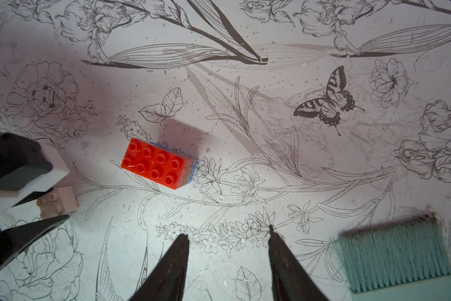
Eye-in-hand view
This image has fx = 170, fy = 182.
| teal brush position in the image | (392, 256) |
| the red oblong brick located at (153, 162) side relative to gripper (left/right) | Left. |
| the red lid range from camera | Can't see any red lid. |
